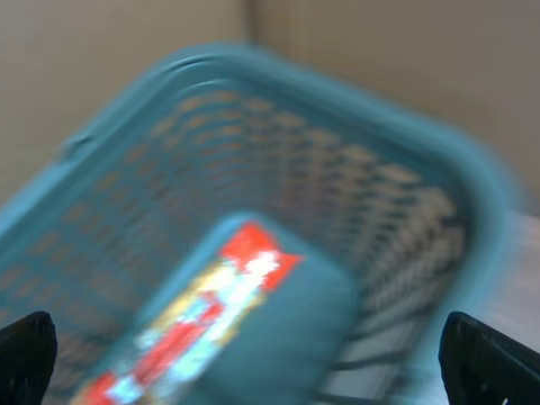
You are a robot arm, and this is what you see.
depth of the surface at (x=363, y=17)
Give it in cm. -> Maybe 47.5 cm.
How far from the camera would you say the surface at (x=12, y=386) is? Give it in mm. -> I'd estimate 76 mm.
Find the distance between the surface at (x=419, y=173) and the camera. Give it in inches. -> Roughly 10.8 in from the viewpoint.
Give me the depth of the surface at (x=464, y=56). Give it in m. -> 0.438 m or so.
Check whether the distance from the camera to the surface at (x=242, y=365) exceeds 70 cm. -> no
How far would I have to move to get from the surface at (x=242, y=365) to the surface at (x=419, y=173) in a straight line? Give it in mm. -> Around 297 mm, point to point.
